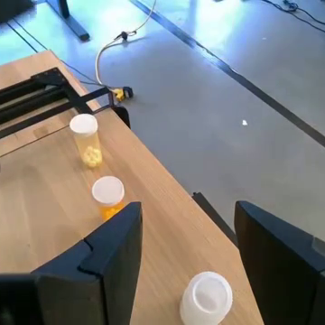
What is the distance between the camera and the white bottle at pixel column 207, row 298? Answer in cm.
That's 19.4 cm.
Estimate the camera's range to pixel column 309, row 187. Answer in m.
I'd estimate 1.529 m.
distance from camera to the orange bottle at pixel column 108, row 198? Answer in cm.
About 24.7 cm from the camera.
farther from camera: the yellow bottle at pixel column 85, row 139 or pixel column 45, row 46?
I'd go with pixel column 45, row 46.
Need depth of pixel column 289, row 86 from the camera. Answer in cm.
Roughly 204.9 cm from the viewpoint.
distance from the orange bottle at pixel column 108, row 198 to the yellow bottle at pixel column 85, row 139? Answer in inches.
Roughly 3.1 in in a straight line.
